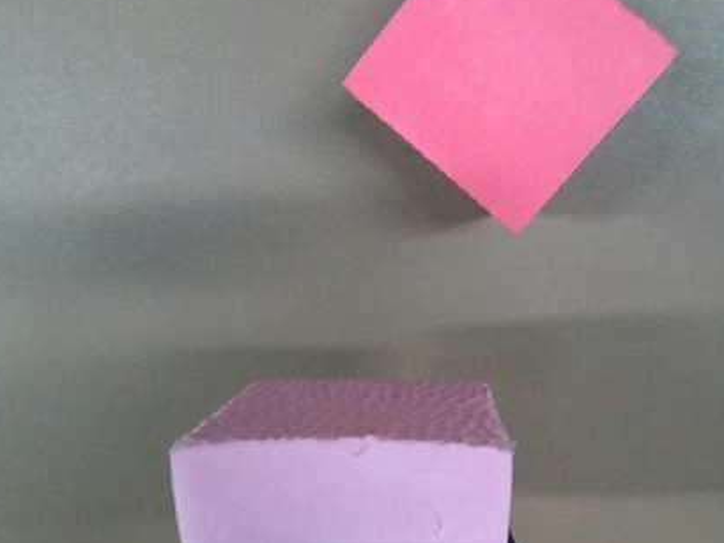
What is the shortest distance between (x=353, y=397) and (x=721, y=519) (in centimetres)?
17.7

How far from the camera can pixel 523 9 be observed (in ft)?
0.53

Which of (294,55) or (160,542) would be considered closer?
(294,55)

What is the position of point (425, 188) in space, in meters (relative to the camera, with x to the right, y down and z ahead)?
(0.022, -0.028, 0.234)

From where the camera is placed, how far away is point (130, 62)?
0.792 ft

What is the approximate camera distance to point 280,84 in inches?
9.24

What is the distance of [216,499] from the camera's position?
11.9cm

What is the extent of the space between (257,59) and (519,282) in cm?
11.7

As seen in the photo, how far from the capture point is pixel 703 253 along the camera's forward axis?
224mm

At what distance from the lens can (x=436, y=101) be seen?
17.0 cm

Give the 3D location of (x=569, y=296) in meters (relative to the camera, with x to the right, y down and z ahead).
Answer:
(0.072, 0.009, 0.234)

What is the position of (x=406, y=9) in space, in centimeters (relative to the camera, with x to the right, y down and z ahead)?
(1.1, -6.4, 16.8)

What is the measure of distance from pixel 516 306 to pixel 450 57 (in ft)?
0.33

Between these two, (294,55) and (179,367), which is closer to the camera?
(294,55)

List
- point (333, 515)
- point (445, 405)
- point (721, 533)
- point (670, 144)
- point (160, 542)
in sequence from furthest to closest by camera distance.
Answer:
point (160, 542), point (721, 533), point (670, 144), point (445, 405), point (333, 515)

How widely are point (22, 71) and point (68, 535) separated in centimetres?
18.2

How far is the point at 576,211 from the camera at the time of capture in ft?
0.75

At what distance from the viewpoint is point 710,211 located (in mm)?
221

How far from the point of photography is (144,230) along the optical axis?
25.3cm

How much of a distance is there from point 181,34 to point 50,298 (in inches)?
4.31

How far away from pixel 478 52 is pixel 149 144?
130 millimetres

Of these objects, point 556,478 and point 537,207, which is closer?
point 537,207

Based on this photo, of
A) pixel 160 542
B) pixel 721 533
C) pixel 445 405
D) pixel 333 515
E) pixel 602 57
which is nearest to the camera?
pixel 333 515
